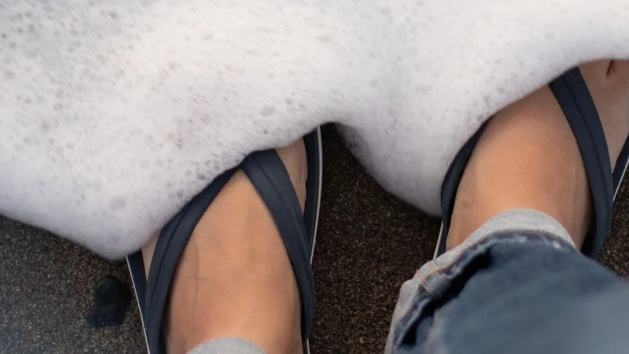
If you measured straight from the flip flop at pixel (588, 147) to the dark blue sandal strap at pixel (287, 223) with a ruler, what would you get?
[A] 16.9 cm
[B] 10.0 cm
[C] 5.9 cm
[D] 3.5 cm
A
